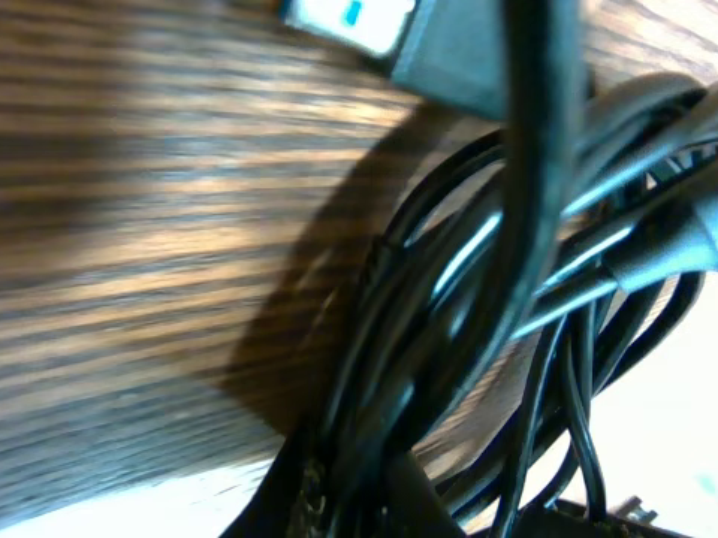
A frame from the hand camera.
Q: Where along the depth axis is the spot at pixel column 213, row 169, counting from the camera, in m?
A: approx. 0.060 metres
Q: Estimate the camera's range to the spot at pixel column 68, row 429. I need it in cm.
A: approx. 6.6 centimetres
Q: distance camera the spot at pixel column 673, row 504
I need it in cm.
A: approx. 46.4 centimetres
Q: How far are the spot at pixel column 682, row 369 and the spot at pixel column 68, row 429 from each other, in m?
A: approx. 0.280 metres
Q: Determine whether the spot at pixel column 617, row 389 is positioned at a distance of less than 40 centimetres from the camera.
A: yes
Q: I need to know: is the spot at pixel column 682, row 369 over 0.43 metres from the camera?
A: no
